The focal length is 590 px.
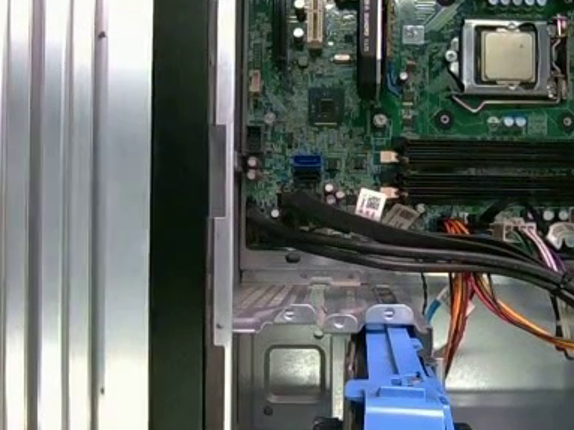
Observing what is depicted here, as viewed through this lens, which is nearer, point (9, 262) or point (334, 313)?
point (334, 313)

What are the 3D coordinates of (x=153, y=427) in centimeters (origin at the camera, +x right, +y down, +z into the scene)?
(-4.4, 7.1, 20.3)

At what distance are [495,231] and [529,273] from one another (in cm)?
5.3

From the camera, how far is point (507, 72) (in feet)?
1.118

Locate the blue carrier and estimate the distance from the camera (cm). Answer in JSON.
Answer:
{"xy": [394, 421], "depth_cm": 12.1}

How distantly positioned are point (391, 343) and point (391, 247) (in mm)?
109

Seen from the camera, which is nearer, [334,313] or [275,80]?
[334,313]

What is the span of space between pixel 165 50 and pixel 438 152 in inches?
7.58

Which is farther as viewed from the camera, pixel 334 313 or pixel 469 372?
pixel 469 372

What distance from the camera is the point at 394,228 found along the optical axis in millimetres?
281

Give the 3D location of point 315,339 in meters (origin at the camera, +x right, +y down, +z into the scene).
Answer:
(0.018, 0.077, 0.368)

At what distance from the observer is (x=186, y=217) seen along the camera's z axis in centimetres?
20.3

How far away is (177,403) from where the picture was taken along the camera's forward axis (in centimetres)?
20.3

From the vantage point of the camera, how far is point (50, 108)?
0.393 m

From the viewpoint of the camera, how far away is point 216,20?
20.9 cm

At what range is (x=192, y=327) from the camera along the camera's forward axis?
203mm

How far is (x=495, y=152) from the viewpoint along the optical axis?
1.125 ft

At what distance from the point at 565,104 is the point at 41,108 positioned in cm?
32.7
